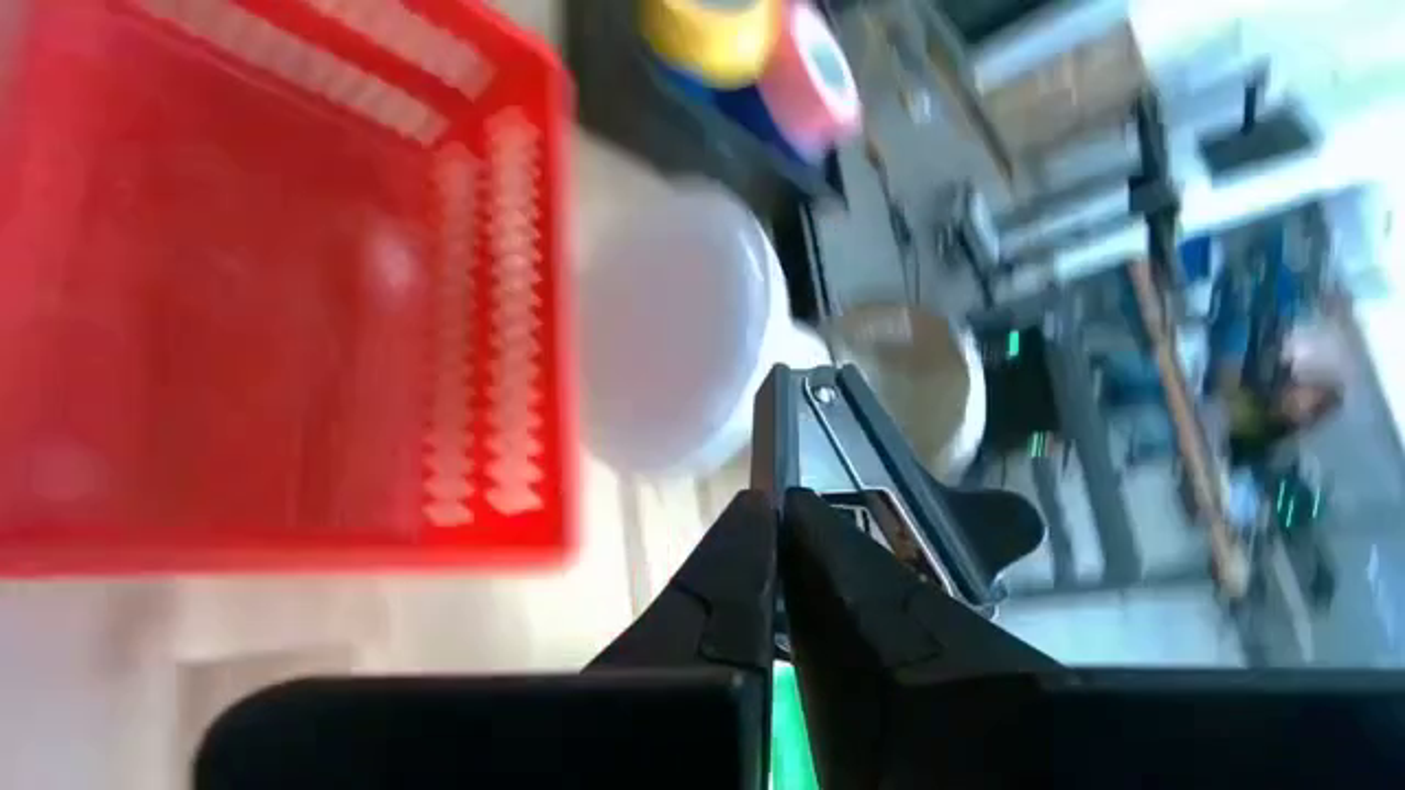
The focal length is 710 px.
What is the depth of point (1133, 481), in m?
2.69
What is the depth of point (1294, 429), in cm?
248.5
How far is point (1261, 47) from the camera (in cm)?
275.2
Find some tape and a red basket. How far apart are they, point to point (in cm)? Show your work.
Tape: at (710, 36), depth: about 28.5 cm
Red basket: at (286, 352), depth: about 18.5 cm
Offset in the image plane: about 17.3 cm
Depth offset = 28.5 - 18.5 = 10.0 cm
Distance = sqrt(offset in the image plane^2 + depth offset^2) = sqrt(17.3^2 + 10.0^2) = 20.0 cm
